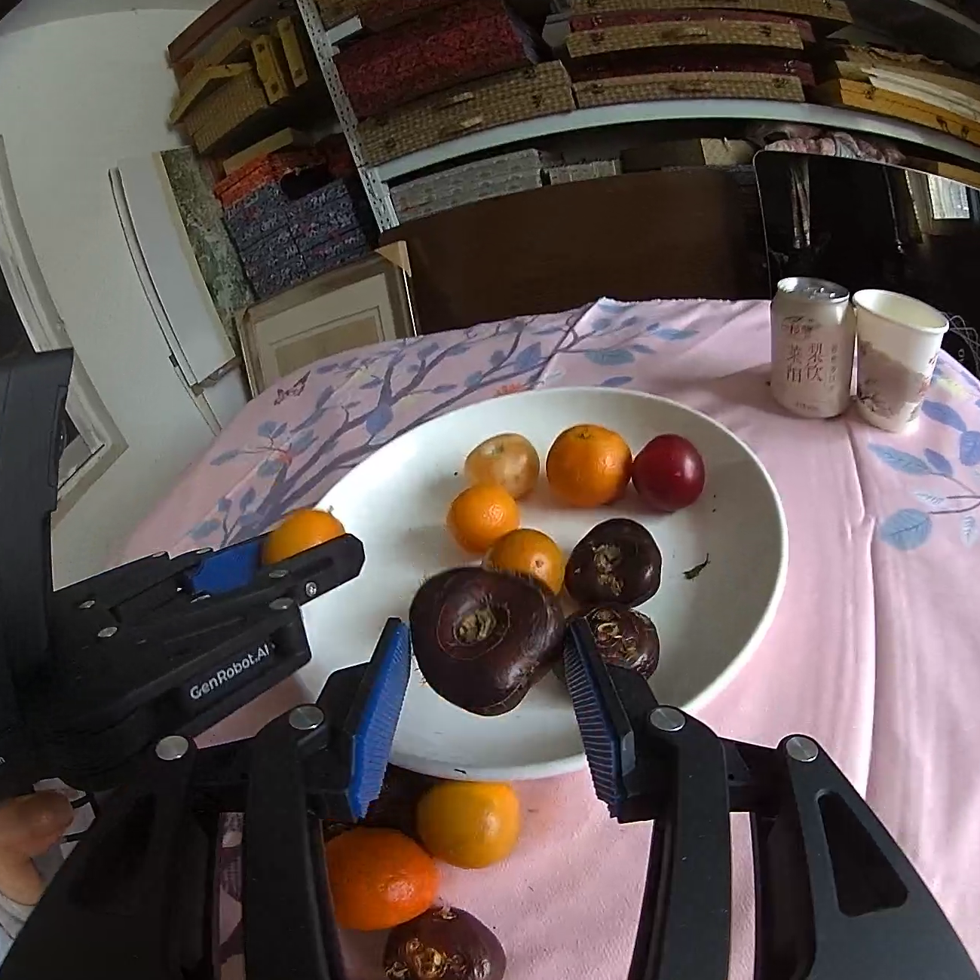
the dark chestnut seen at [484, 631] - width (cm)	3.9
shallower of the dark chestnut seen at [484, 631] and the can	dark chestnut
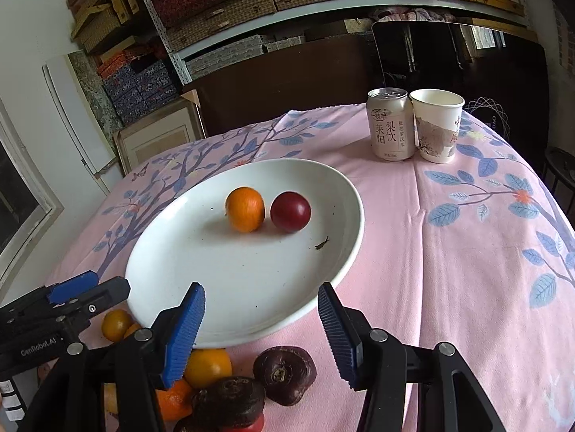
the small orange seen at [244, 204] - width (cm)	4.0
shallower of the paper cup and the drink can	paper cup
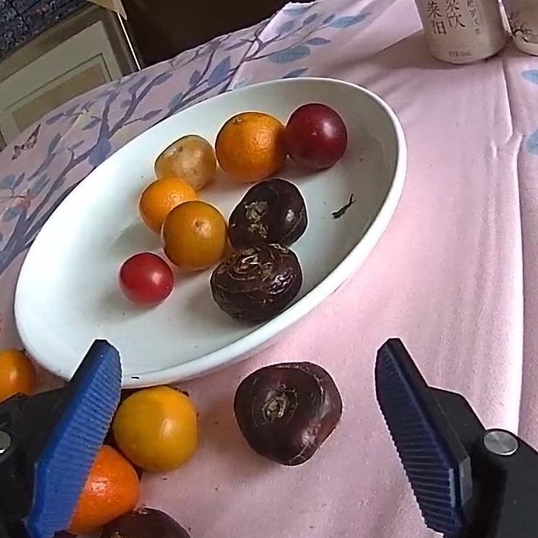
the red round fruit seen at [314, 128] - width (cm)	3.6
